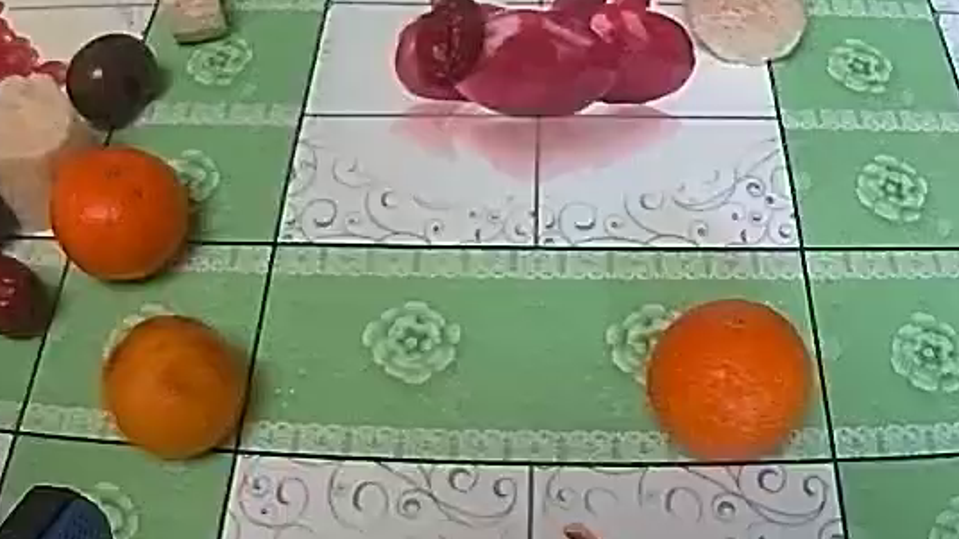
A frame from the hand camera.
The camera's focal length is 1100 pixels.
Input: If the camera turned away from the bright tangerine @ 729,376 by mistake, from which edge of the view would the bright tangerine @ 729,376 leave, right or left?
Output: right
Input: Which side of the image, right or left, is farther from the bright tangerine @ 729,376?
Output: left
